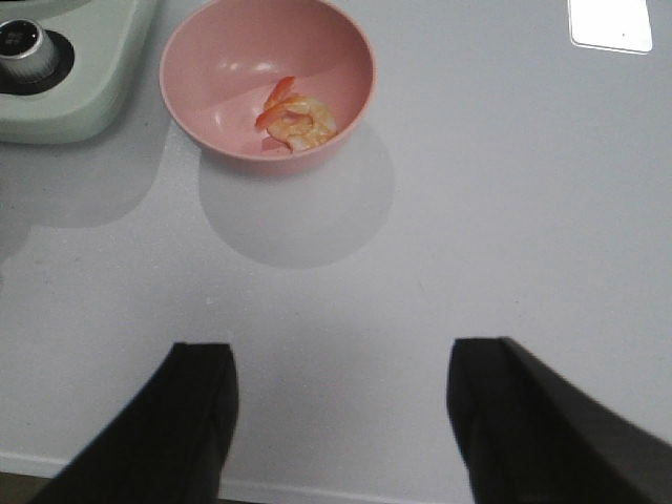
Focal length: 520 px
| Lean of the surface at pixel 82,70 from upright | 86 degrees |
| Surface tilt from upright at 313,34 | 26 degrees |
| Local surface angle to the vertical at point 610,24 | 90 degrees |
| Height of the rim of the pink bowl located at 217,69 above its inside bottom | 49 millimetres |
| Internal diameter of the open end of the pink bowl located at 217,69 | 125 millimetres |
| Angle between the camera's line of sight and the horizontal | 68 degrees |
